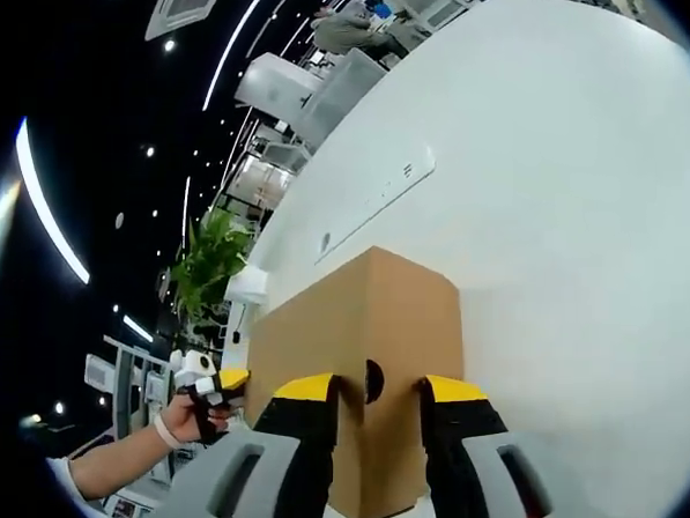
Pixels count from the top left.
Between the surface at (207,198) and the surface at (387,263), the greater distance from the camera belongs to the surface at (207,198).
Between the surface at (341,186) and the surface at (416,227), the object deeper in the scene is the surface at (341,186).
The camera depth at the surface at (503,172) is 17.9 cm.
Along the camera's viewing axis, the surface at (449,119) is 27.3 cm out.
In this image, the depth of the surface at (488,141) is roughly 20.3 cm.
The distance of the surface at (207,198) from the surface at (503,172) is about 667.5 cm.
